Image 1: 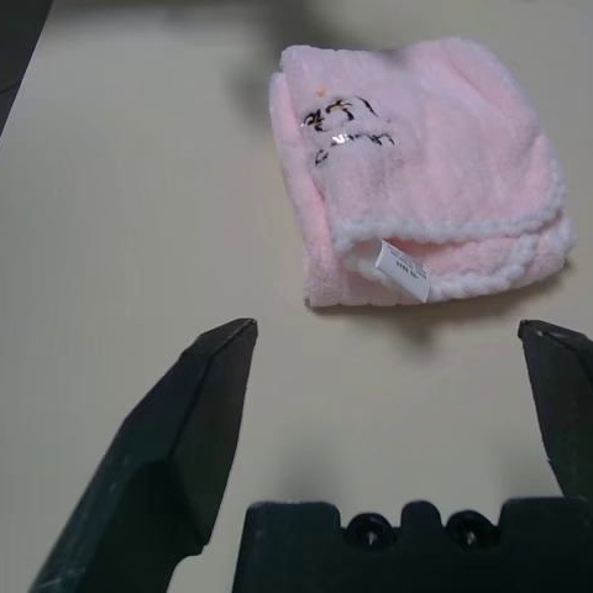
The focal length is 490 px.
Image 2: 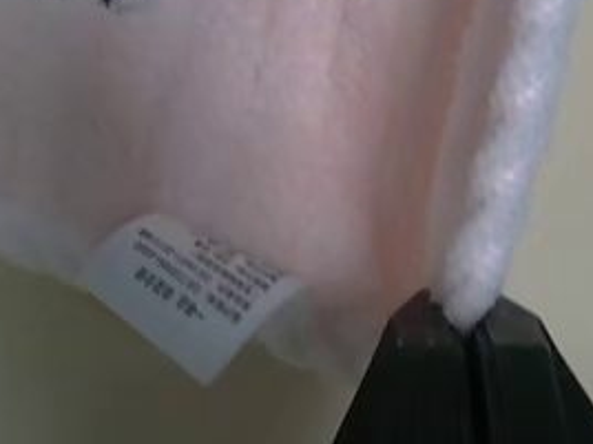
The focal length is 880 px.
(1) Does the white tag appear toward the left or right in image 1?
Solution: right
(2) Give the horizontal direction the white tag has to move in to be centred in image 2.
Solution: right
